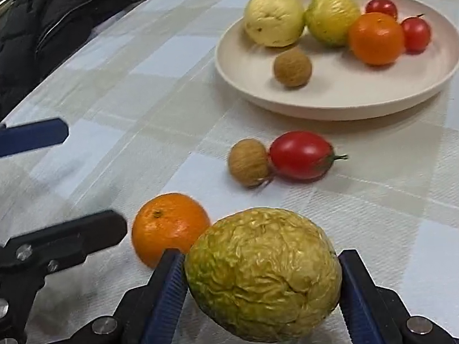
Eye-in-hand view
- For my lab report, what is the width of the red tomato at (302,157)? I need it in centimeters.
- 3.3 cm
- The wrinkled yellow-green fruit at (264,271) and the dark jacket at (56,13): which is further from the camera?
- the dark jacket
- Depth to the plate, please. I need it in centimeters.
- 24.9 cm
